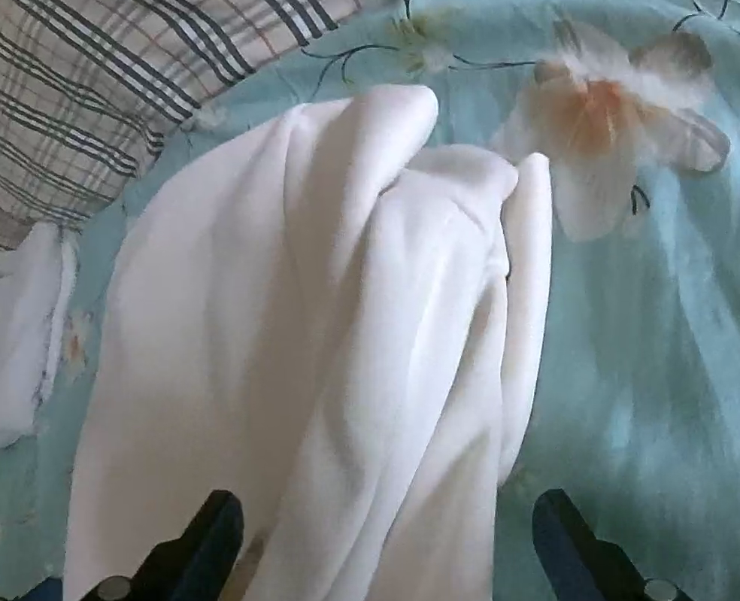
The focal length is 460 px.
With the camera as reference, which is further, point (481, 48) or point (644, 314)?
point (481, 48)

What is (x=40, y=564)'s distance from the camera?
363 millimetres

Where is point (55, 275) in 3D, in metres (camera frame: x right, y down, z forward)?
(-0.474, -0.057, 0.585)

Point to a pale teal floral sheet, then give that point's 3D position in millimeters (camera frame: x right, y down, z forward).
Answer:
(730, 331), at (99, 4, 99)

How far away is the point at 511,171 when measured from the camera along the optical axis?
0.152 meters

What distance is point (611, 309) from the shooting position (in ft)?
0.426

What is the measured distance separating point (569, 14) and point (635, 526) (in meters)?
0.218

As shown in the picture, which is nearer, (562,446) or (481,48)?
(562,446)

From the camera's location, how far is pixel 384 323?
11.0 centimetres

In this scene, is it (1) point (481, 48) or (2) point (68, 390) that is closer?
(1) point (481, 48)

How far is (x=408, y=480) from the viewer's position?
10.4cm

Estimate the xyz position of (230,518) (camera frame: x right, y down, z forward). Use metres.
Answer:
(-0.033, 0.050, 0.096)

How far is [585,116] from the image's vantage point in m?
0.160

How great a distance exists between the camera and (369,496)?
3.74 inches

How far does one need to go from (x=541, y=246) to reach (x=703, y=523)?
0.321ft

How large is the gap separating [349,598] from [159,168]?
46.5cm

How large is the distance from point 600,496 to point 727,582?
4.4 cm

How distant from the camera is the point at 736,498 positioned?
79 millimetres
